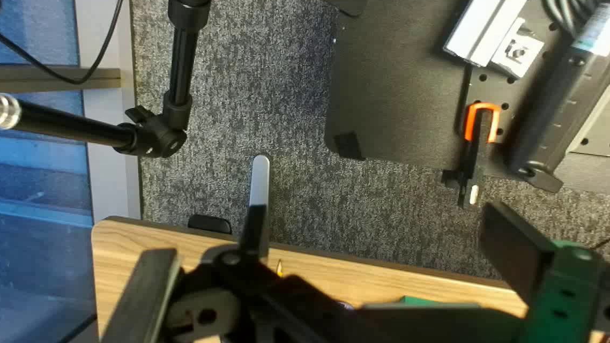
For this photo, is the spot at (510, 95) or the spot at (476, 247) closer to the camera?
The spot at (510, 95)
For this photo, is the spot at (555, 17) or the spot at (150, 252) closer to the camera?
The spot at (150, 252)
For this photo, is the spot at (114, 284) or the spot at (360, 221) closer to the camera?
The spot at (114, 284)
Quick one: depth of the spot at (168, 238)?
59.3 centimeters
